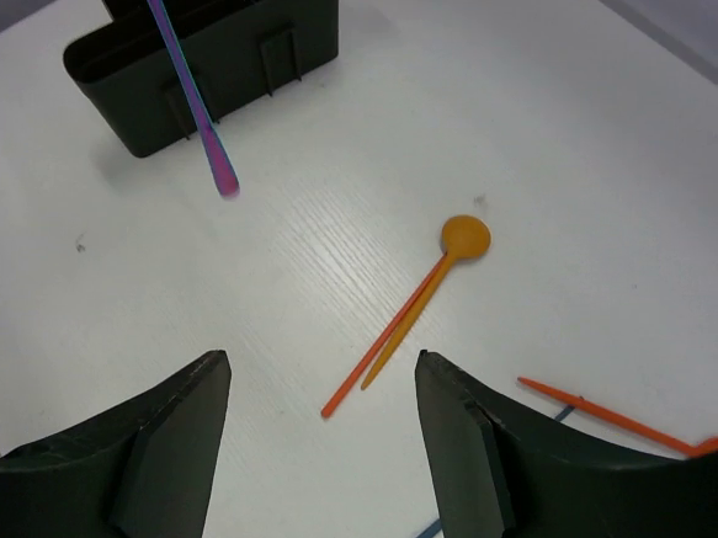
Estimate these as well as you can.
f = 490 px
Prompt: If you scatter-plot the objects' pixel coordinates on matplotlib's default y-up axes without inverting them, which of the caddy at (x=287, y=31) or the orange spoon at (x=466, y=235) is plotted lower?
Options: the caddy | the orange spoon
Response: the caddy

Prompt: From the camera's angle, does the orange spoon at (x=466, y=235) head right if it's pushed away from the caddy at (x=287, y=31)?
Options: yes | no
Response: yes

